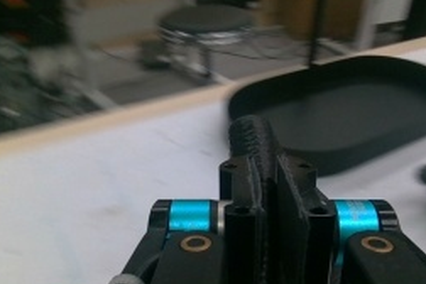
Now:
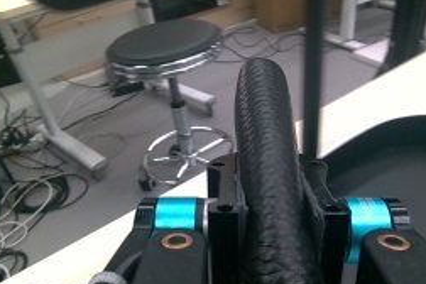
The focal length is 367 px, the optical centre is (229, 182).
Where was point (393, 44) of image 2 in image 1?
hidden
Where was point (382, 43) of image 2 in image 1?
hidden
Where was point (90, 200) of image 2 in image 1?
hidden
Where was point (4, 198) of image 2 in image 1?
hidden
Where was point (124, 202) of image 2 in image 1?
hidden
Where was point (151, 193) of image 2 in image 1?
hidden
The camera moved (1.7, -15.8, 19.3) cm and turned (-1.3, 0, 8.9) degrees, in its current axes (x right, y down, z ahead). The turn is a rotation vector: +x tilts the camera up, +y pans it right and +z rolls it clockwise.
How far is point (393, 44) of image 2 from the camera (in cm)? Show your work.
Same point in image 1: hidden, so can't triangulate
Depth ~ 123.4 cm
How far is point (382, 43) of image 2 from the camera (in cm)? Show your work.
Same point in image 1: hidden, so can't triangulate
Depth ~ 201.0 cm
